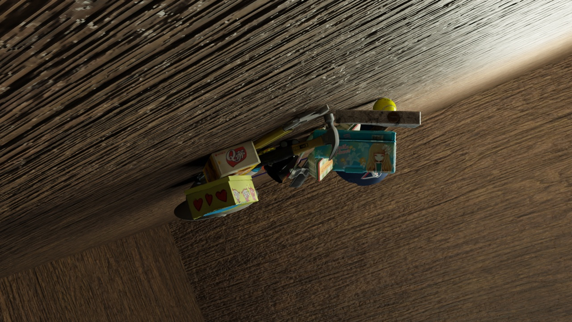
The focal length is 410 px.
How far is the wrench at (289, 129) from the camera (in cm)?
99.4
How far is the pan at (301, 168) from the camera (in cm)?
135.7
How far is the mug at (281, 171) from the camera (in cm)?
135.3
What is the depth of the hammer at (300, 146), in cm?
115.7
